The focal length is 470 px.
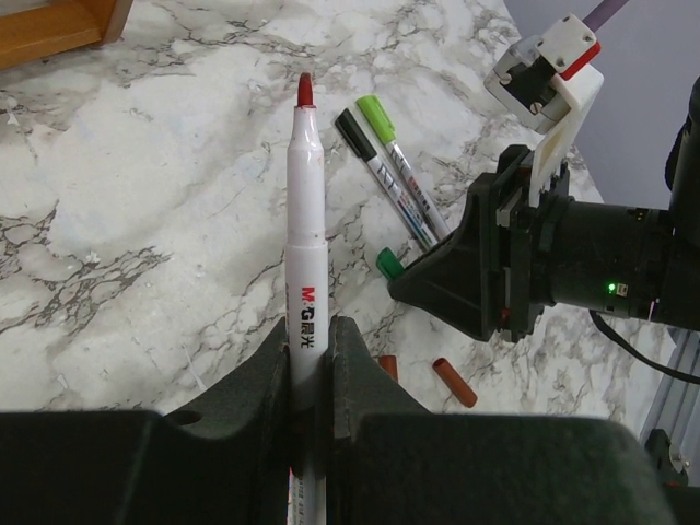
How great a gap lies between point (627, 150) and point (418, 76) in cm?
35.0

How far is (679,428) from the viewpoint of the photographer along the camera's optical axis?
0.569 metres

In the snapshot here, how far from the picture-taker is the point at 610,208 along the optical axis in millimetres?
245

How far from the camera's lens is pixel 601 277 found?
235 mm

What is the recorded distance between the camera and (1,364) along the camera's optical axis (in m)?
0.193

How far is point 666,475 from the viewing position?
0.506m

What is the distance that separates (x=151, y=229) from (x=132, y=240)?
0.039 feet

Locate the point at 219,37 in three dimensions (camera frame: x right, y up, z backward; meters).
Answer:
(-0.087, 0.149, -0.313)

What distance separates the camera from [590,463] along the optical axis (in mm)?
33

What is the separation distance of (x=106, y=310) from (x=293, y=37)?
0.802 feet

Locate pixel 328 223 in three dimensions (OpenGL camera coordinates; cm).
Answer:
(-1.5, 2.6, -32.5)

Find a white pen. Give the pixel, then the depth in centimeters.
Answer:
(306, 219), 10.0 centimeters

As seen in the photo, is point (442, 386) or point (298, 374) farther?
point (442, 386)

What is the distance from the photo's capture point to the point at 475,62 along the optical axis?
1.698 feet

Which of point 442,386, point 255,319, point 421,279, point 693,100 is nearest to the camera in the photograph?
point 693,100

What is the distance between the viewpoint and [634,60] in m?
0.584

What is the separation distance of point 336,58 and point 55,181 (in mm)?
236

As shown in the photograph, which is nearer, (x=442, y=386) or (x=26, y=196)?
(x=26, y=196)
